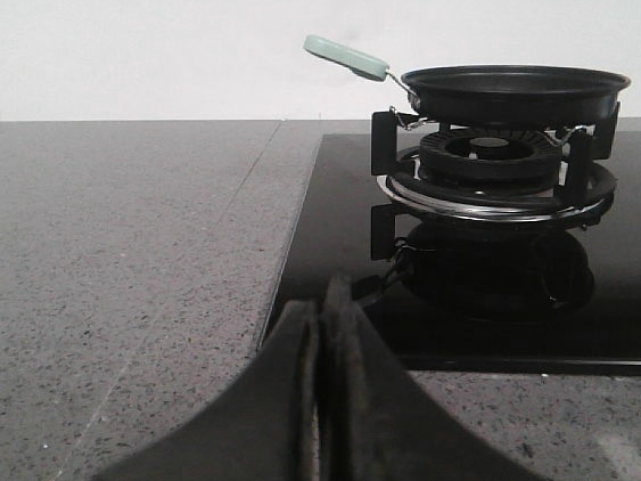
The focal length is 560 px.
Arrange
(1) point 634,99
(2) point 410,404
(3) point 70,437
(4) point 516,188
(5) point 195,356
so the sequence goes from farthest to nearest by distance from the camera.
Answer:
(1) point 634,99, (4) point 516,188, (5) point 195,356, (3) point 70,437, (2) point 410,404

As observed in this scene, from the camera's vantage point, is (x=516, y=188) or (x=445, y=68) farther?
(x=445, y=68)

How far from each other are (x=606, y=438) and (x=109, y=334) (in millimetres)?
224

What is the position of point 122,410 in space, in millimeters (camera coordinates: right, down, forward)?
(-80, 69, 233)

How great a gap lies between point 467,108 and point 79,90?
1.809 feet

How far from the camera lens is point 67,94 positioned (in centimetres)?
72.6

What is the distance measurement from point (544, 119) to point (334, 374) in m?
0.311

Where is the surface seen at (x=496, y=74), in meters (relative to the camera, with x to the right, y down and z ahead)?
(0.159, -0.150, 0.498)

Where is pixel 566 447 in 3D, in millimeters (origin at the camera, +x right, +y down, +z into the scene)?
(90, 75, 208)

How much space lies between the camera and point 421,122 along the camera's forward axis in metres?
0.417

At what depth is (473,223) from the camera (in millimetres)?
381

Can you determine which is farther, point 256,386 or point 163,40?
point 163,40

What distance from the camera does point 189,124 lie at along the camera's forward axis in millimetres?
705

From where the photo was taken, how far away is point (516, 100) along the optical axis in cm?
35.4

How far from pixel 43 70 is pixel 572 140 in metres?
0.643

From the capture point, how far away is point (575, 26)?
652mm

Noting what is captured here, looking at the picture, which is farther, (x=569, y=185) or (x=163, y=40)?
(x=163, y=40)

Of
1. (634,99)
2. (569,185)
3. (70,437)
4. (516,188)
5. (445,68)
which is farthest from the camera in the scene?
(634,99)

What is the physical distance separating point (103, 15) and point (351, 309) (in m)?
0.689

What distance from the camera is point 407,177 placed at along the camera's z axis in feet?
1.415

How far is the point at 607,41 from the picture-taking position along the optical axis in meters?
0.657

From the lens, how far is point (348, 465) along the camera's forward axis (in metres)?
0.076
